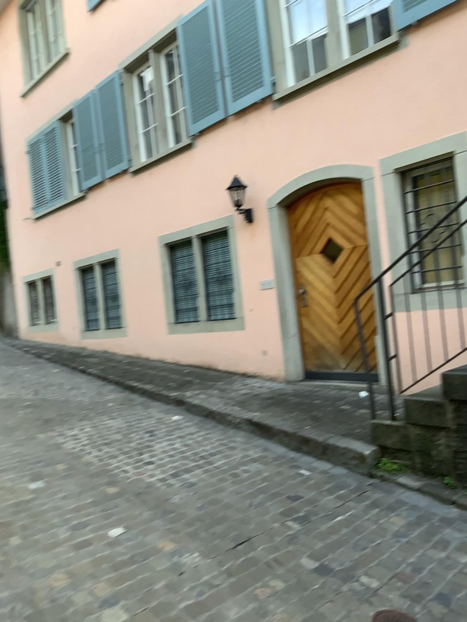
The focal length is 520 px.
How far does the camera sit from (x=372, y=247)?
4.91 m

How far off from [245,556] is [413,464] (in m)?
1.45

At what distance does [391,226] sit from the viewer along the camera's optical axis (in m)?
4.75

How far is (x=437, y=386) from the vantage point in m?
3.50

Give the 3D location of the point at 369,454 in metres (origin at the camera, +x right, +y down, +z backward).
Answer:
(0.96, 1.03, -3.68)

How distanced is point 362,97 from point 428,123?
0.76 metres

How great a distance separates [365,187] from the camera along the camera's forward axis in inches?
195

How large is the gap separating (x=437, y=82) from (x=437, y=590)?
12.4 feet

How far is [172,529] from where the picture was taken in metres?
2.89

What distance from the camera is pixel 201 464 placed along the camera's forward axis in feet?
12.6

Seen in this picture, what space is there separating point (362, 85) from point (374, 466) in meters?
3.43

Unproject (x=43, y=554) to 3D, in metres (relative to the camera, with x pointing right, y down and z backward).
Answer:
(-0.97, 1.25, -2.66)

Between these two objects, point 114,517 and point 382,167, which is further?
point 382,167

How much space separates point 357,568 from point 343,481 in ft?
3.27

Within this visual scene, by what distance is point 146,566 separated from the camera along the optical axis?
2.54 meters

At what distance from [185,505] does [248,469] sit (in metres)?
0.68

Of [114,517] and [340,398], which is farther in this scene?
[340,398]

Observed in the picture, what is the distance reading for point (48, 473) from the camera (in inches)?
144

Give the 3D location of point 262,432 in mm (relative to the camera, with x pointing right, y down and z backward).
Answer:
(238, 1038, -4379)

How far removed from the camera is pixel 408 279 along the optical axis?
449 centimetres
